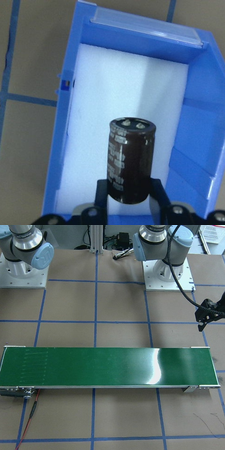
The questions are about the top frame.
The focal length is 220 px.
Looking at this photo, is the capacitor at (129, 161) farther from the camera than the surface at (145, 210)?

nope

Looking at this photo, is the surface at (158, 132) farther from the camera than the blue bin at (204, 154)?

yep

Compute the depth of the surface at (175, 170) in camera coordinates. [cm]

around 36.2 cm

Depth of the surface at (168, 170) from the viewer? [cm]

around 38.2 cm

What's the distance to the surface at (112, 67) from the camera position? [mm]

around 340 mm

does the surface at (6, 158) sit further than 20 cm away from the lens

yep

